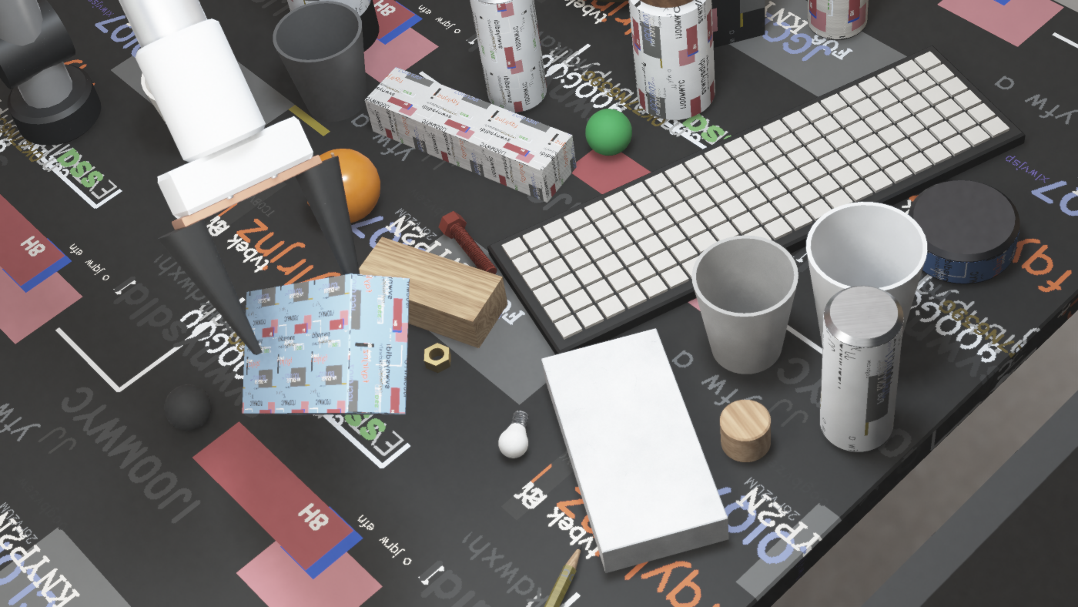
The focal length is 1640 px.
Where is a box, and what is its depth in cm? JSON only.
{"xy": [634, 451], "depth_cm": 117.8}
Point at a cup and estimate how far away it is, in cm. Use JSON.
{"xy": [745, 289], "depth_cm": 125.4}
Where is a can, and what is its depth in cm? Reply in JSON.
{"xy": [966, 230], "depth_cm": 126.5}
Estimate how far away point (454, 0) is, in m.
1.558
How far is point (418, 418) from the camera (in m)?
1.255
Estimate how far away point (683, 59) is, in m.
1.363
